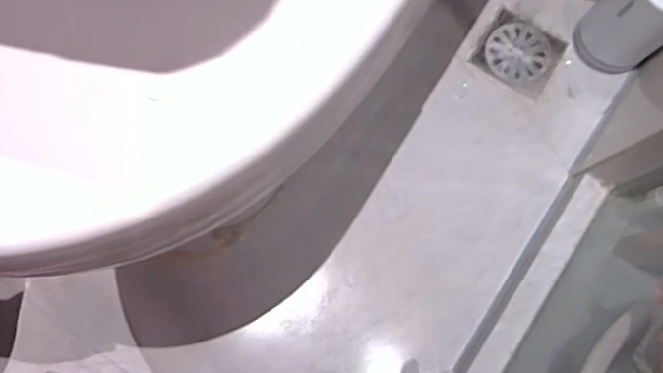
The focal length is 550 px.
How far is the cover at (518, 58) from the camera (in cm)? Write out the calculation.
Edges: (483, 33), (551, 74)
Actual size ≈ 10.8 cm
Size in the image = √((551 - 483)² + (74 - 33)²) = 79 px
Distance = focal length · actual size / size in the image = 550 · 10.8 / 79 = 75.2 cm
